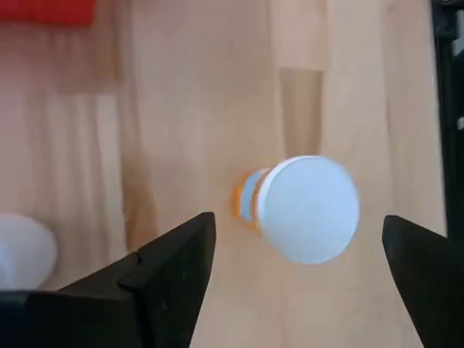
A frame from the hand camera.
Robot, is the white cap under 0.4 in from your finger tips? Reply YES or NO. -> NO
